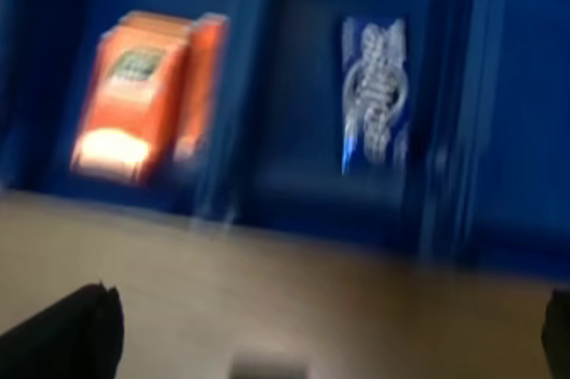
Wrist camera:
the tray at [548, 97] less than 6.5 inches from the end effector fingertips
A. No B. Yes
Answer: A
